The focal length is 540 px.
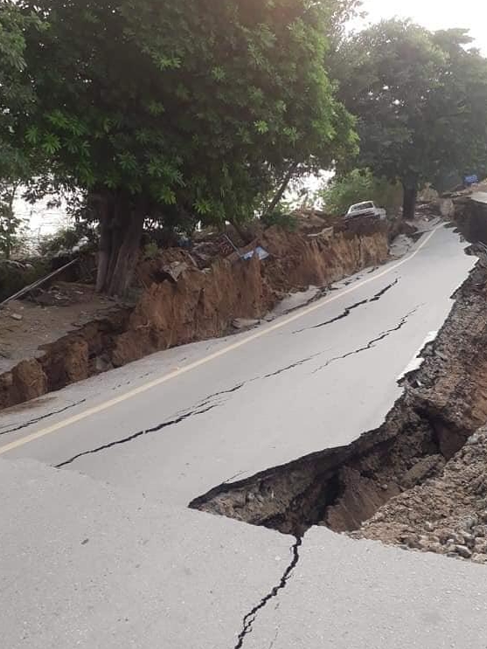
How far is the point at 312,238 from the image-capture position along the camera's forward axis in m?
15.8

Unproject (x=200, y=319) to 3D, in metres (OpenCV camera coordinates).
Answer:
(-0.81, -0.10, 10.21)

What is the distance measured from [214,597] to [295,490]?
153 cm

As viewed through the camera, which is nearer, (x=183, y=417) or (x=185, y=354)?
(x=183, y=417)

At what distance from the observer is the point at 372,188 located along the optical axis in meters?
33.4

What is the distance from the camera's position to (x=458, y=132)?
69.4 feet

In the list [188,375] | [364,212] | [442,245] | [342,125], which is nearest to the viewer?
[188,375]

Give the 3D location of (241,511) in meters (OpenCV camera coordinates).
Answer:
(-0.01, 1.30, 3.71)

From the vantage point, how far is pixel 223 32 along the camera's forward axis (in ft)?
27.3

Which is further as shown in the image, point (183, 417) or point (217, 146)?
point (217, 146)

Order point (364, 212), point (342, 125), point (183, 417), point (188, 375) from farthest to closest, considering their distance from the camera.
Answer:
point (364, 212), point (342, 125), point (188, 375), point (183, 417)

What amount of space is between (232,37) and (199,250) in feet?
22.5

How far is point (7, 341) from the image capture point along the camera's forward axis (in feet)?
26.9

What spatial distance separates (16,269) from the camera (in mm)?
12358

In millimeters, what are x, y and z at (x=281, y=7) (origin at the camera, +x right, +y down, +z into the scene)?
(615, -5160, 8796)

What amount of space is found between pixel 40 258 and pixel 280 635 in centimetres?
1224

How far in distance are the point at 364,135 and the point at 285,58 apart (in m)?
11.6

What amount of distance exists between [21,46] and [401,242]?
16896 millimetres

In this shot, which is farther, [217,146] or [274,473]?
[217,146]

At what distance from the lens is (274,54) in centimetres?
881

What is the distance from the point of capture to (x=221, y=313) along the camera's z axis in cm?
1068

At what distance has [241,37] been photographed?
8.45 metres

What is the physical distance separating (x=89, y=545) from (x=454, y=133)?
22.0 metres
